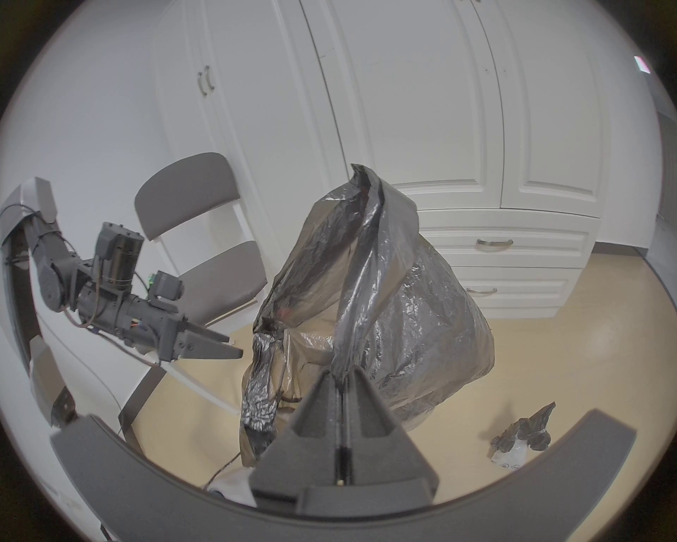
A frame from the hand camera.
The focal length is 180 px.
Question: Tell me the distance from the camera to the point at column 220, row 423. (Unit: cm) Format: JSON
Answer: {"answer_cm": 47.9}

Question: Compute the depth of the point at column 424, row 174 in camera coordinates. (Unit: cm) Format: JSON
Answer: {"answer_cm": 38.9}

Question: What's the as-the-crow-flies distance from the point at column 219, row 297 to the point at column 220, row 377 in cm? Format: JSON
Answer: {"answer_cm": 55.5}

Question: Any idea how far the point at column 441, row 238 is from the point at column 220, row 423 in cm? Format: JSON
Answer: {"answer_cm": 97.8}

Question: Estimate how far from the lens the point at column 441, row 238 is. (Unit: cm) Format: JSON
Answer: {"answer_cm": 47.1}

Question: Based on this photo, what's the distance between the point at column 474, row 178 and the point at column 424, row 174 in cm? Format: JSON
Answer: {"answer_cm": 12.4}

